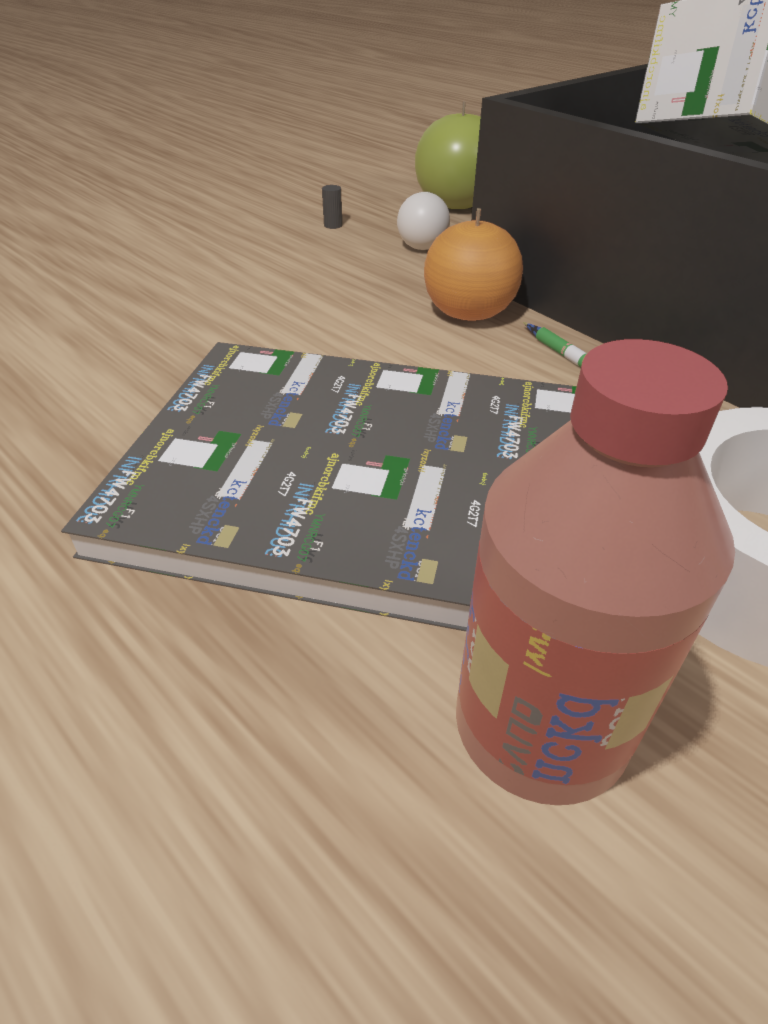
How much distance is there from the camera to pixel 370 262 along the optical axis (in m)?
0.53

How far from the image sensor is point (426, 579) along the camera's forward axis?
0.876 ft

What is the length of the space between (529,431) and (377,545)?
0.11 meters

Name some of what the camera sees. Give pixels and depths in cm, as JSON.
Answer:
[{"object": "cap", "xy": [332, 206], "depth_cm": 57.1}, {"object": "ball", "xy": [422, 219], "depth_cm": 51.9}]

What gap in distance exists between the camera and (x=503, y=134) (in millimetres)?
428

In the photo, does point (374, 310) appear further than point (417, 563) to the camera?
Yes

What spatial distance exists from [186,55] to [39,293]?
3.088ft

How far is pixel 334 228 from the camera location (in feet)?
1.91

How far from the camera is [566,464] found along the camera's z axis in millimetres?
154

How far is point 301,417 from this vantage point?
34.8 cm

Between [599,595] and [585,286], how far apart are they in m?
0.34

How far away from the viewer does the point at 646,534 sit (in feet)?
0.48

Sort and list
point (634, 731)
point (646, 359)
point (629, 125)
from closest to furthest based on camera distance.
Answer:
point (646, 359) < point (634, 731) < point (629, 125)

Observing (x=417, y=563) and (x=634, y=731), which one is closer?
(x=634, y=731)

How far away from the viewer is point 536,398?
1.185ft

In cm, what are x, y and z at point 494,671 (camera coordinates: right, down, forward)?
(3.1, 4.5, 19.0)

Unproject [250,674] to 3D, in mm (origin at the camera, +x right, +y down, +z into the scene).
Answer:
(-51, 62, 255)

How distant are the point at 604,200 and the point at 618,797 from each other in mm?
332
